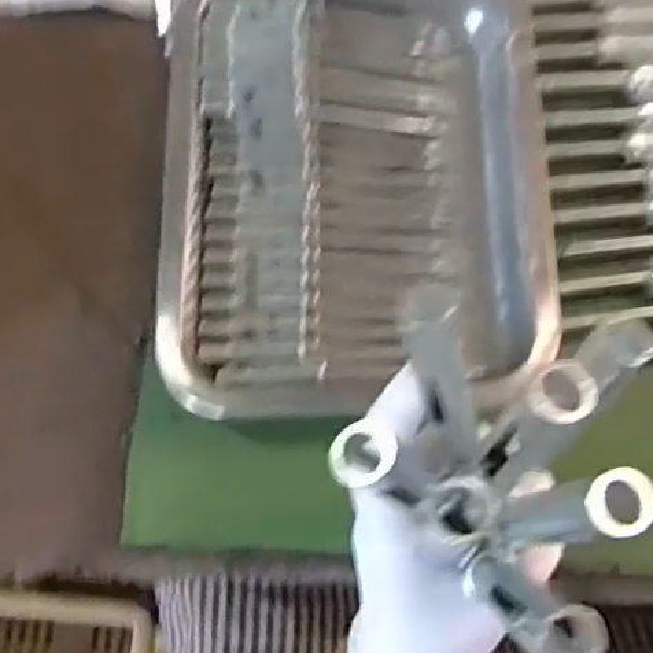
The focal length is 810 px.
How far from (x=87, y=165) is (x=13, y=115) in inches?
1.95

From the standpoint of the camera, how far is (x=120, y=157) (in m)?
0.478

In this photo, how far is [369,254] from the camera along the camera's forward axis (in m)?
0.428

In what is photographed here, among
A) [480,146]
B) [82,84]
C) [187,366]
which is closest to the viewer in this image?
[187,366]

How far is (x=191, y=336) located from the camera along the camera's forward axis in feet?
1.293

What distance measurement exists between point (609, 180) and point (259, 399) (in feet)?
0.728

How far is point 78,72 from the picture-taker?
0.492 meters

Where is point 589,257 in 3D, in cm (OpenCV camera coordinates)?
(13.8, -3.6, 42.0)

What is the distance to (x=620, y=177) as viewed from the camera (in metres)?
0.432

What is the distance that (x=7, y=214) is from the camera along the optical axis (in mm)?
461

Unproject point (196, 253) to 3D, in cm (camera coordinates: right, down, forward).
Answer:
(-6.4, -3.6, 41.3)

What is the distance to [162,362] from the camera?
15.25 inches

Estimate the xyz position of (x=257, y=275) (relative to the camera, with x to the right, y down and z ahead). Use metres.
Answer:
(-0.034, -0.025, 0.408)

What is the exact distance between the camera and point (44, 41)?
1.640ft

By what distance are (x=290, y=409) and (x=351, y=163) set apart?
145 mm

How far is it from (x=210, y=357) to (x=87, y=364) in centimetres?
7.8

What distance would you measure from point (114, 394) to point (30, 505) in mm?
67

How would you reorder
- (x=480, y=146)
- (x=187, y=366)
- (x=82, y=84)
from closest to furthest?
(x=187, y=366) < (x=480, y=146) < (x=82, y=84)

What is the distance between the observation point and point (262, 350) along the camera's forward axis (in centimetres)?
39.4

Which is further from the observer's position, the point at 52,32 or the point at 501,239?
the point at 52,32

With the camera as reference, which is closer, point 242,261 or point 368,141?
point 242,261

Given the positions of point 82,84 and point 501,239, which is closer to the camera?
point 501,239

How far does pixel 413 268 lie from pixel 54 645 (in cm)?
67.4
